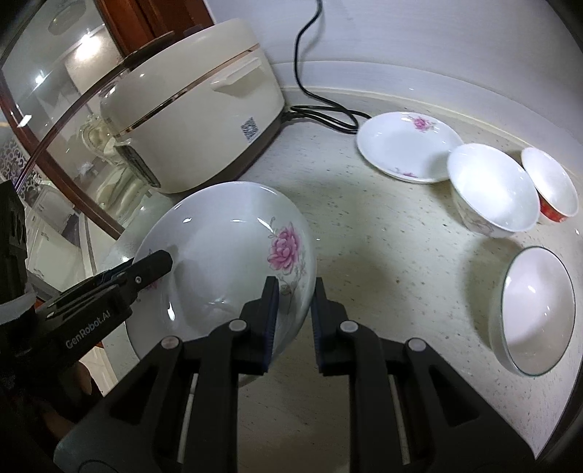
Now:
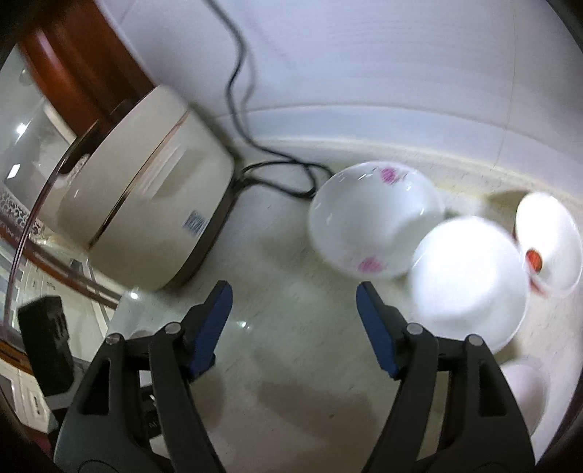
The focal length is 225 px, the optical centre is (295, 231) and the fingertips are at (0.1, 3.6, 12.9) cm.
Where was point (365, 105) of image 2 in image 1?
[407, 67]
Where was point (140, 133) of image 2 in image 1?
[211, 47]
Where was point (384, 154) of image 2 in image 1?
[417, 107]
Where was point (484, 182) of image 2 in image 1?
[495, 140]
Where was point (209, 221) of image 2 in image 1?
[260, 135]
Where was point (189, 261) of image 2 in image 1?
[235, 164]
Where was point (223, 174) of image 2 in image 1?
[277, 102]
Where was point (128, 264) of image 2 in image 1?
[176, 149]
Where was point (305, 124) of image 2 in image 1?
[353, 78]
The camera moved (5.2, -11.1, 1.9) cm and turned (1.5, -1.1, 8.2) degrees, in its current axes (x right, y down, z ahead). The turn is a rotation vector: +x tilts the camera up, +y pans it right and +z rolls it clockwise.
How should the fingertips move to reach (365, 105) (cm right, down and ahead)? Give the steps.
Same point in image 1: (407, 67)
Lens distortion: too large to triangulate
Depth ≈ 20.6 cm
Right of the camera ≈ 7.5 cm
Down from the camera ≈ -13.6 cm
From the fingertips = (right, down, depth) − fingertips = (7.5, -13.6, 20.6) − (0.1, 3.6, 12.9) = (7.4, -17.2, 7.7) cm
Between the fingers? no
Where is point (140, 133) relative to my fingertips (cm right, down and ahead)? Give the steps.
Same point in image 1: (211, 47)
Lens distortion: too large to triangulate
Depth ≈ 18.0 cm
Right of the camera ≈ -16.5 cm
Down from the camera ≈ -10.4 cm
From the fingertips = (right, down, depth) − fingertips = (-16.5, -10.4, 18.0) − (0.1, 3.6, 12.9) = (-16.6, -14.0, 5.1) cm
Between the fingers? no
